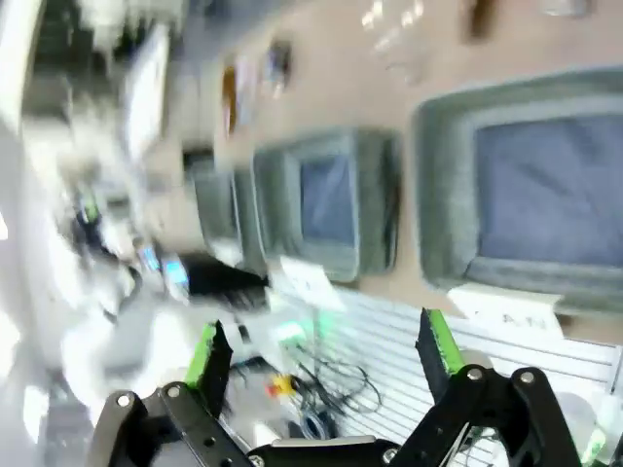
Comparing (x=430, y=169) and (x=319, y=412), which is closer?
(x=430, y=169)

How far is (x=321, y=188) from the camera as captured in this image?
0.674m

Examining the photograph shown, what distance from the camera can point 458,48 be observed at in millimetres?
416

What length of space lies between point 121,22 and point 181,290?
3.625 m

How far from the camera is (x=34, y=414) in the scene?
2.948 metres

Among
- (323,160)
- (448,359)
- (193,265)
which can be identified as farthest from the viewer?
(193,265)

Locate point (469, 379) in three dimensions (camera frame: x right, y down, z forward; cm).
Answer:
(4.6, 4.1, 9.1)

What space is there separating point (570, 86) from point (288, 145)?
0.482 meters

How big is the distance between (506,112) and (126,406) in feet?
1.464

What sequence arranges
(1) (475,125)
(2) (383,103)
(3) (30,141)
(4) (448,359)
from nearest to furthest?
(4) (448,359) < (1) (475,125) < (2) (383,103) < (3) (30,141)

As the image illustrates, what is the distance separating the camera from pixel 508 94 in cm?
32.0

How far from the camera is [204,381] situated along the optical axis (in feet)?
0.348

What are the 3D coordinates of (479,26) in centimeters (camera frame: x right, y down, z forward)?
(22.7, -29.0, 38.1)

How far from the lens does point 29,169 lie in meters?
3.805

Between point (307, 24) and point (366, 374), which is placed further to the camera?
point (366, 374)

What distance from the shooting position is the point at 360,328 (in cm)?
80.1

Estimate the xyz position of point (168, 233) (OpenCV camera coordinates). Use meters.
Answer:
(-0.974, -0.045, 2.293)

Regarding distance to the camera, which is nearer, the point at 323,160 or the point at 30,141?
the point at 323,160

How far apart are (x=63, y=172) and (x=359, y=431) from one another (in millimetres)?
5076

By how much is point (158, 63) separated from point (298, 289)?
239.9cm

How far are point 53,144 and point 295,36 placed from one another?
15.975 feet

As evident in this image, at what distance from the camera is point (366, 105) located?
570mm

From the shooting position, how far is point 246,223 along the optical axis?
30.06 inches
